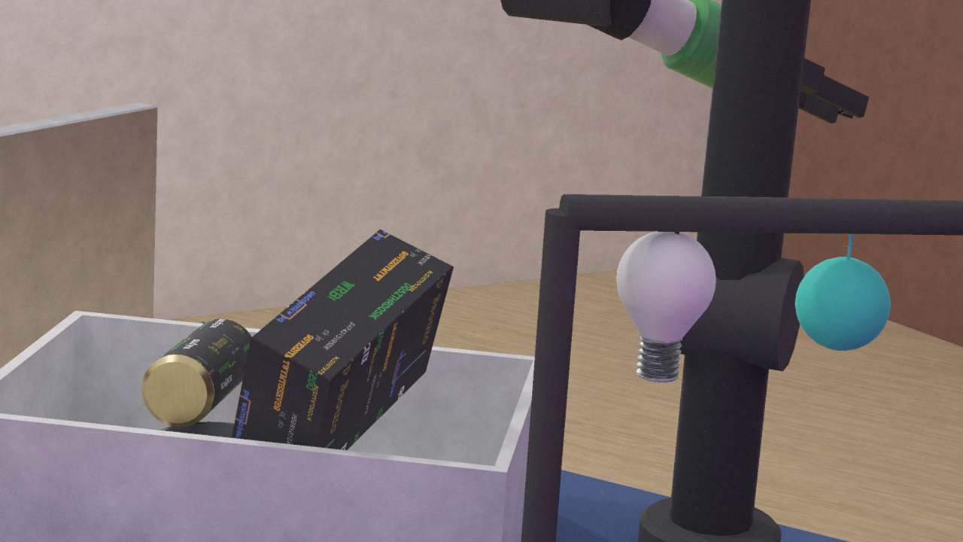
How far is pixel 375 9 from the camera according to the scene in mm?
5067

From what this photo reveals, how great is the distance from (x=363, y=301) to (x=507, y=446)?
14.1 cm

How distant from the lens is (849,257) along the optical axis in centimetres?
114.0

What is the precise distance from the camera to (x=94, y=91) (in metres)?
4.678

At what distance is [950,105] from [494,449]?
153.58 inches

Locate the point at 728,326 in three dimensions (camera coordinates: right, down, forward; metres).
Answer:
(0.172, 0.039, 1.320)

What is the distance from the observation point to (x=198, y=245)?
16.223 ft

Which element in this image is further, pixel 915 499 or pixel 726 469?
pixel 915 499

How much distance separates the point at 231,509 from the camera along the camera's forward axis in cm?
125.7

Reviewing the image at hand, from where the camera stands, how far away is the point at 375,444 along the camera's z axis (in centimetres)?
150.2

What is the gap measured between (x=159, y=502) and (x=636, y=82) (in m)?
4.474

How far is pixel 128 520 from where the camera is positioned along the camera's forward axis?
4.164 feet

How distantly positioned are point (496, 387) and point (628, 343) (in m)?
3.546

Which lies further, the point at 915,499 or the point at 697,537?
the point at 915,499

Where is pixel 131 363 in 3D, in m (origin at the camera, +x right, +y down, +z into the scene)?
(-0.280, 0.074, 1.513)

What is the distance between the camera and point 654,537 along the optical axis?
1371mm

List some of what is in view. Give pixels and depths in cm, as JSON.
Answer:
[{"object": "box", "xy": [344, 348], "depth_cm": 125.5}, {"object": "can", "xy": [196, 373], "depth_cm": 133.9}]

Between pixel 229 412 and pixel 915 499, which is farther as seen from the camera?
pixel 915 499
